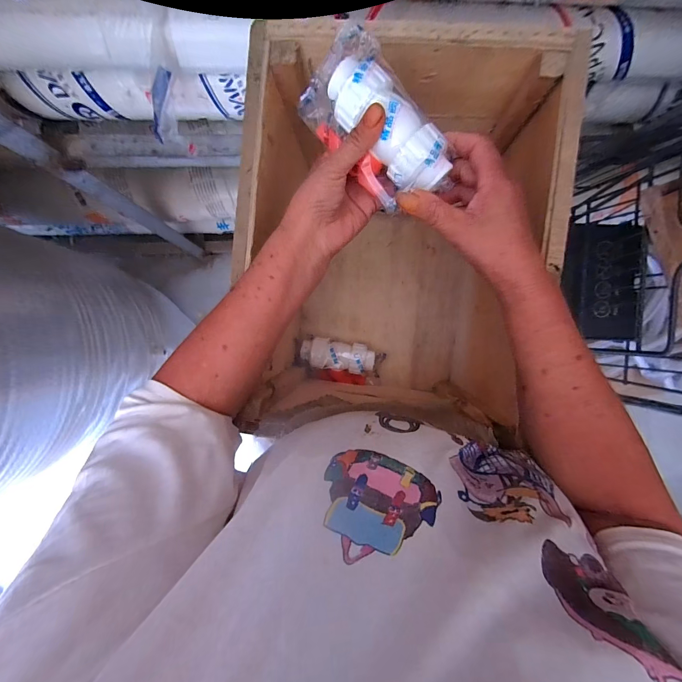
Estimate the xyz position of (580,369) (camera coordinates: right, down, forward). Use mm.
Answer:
(184, 22, 246)

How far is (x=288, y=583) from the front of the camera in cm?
13.8

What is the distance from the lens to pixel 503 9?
0.40 m

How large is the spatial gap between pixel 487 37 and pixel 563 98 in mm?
87

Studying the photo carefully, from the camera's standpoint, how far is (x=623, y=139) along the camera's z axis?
0.62m

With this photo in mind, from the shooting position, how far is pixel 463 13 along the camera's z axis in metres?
0.40

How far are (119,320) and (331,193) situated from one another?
0.72m

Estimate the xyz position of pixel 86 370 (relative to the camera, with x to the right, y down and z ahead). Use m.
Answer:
(-0.513, 0.059, 0.643)

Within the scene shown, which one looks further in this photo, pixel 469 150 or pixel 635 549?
pixel 469 150

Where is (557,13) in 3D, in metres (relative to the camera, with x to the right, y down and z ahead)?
(0.275, -0.416, 0.405)

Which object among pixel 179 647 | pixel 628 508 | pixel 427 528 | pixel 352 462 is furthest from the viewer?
pixel 628 508

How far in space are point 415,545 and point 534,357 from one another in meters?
0.18

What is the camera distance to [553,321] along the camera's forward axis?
24.4 centimetres

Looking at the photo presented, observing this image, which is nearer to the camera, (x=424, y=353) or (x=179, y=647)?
(x=179, y=647)

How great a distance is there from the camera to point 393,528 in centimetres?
16.9

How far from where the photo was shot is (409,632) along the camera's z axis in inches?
4.93

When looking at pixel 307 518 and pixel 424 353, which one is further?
pixel 424 353

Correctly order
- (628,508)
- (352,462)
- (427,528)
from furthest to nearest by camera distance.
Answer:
1. (628,508)
2. (352,462)
3. (427,528)

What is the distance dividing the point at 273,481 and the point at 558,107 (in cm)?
39.1

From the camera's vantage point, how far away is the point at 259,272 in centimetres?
27.5

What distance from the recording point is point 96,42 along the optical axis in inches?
14.69

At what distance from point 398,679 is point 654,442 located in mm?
2256

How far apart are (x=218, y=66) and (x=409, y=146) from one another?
375 millimetres
